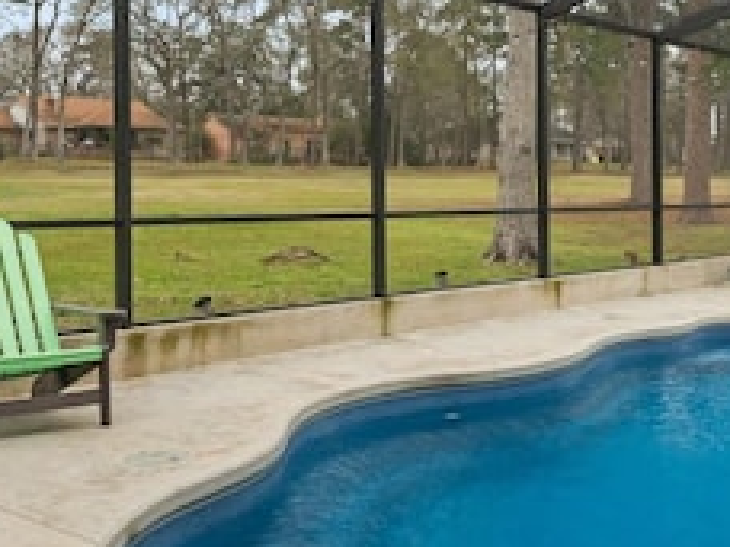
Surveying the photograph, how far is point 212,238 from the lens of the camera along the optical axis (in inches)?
475

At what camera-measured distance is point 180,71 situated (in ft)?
34.0

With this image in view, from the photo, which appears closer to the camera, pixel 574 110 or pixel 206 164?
pixel 206 164

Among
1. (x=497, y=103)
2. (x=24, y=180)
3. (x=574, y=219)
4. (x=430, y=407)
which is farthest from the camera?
(x=574, y=219)

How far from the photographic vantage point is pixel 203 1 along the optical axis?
10400 mm

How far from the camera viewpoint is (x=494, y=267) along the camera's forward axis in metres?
11.9

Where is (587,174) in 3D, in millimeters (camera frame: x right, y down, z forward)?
(2897, -1293, 12945)

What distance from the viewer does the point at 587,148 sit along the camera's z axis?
12.8 m

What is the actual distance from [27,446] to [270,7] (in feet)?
22.6

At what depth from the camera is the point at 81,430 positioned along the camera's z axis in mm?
5362

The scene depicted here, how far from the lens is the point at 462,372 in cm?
664

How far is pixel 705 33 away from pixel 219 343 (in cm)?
662

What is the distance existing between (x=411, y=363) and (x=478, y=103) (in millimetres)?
5950

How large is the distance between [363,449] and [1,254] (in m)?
2.14

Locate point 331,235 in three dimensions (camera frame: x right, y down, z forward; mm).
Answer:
(-352, -484, 12528)

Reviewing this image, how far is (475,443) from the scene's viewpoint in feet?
19.5

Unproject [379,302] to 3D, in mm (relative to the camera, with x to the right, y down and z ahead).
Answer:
(145, 212, 8123)

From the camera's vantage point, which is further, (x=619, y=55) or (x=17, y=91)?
(x=619, y=55)

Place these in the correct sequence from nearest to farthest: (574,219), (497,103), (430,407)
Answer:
1. (430,407)
2. (497,103)
3. (574,219)

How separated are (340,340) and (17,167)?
3857mm

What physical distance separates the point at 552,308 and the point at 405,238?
4352 mm

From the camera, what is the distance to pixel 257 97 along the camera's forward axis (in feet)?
36.5

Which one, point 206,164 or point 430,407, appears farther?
point 206,164
